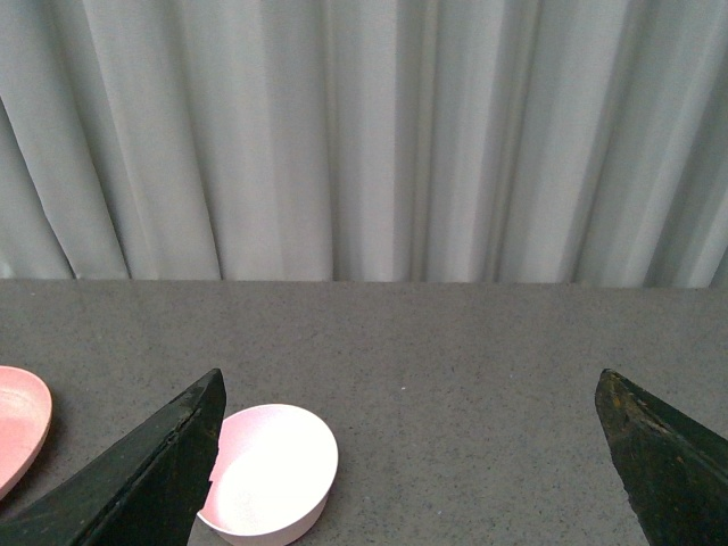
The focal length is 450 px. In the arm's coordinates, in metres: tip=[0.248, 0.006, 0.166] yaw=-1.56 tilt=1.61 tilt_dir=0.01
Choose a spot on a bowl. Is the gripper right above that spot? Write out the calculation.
Bowl: at (271, 478)
Spot straight below the gripper: below the picture
Offset right in the picture ≈ -0.100 m
Offset up in the picture ≈ 0.198 m
Picture right, in the arm's axes = (cos(yaw), sin(yaw)) = (cos(-1.56), sin(-1.56)) = (0.011, -1.000)
Picture up, in the arm's axes = (-sin(yaw), cos(yaw)) = (1.000, 0.011)
Move = offset right × picture right + offset up × picture up = -0.100 × (0.011, -1.000) + 0.198 × (1.000, 0.011) = (0.197, 0.102) m
Target = tip + move = (0.248, 0.006) + (0.197, 0.102) = (0.445, 0.108) m
Distance to move = √(0.197² + 0.102²) = 0.222 m
Lined up (within 0.02 m)? 0.222 ≥ 0.02, so no
